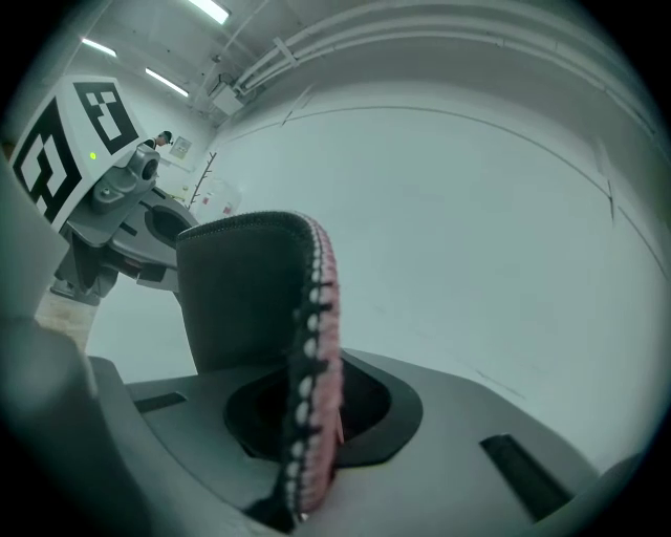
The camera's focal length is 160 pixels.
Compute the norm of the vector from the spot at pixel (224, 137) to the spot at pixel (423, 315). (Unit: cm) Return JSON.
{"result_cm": 333.4}

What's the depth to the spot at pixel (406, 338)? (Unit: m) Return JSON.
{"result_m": 0.482}

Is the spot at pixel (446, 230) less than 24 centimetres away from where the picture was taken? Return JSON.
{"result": false}

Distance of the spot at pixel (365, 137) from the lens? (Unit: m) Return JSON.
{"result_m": 0.696}

